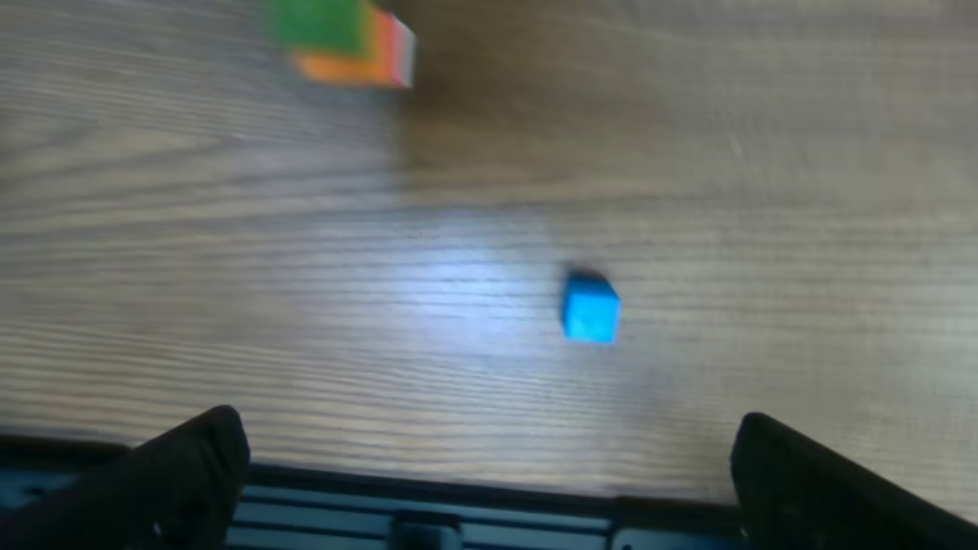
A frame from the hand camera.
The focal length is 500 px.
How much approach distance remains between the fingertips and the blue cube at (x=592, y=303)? About 0.152 m
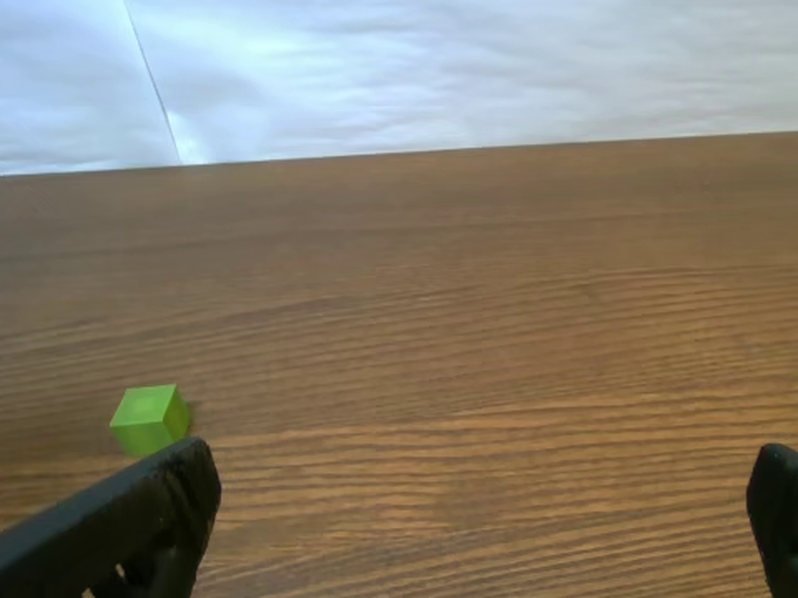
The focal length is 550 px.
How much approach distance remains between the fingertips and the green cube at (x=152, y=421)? About 0.146 m
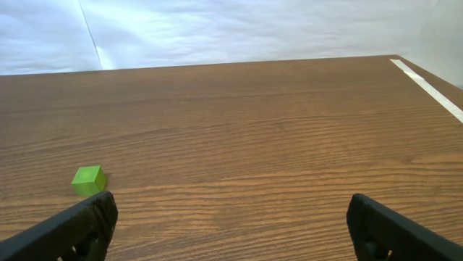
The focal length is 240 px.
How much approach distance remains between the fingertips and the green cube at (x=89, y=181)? About 0.147 m
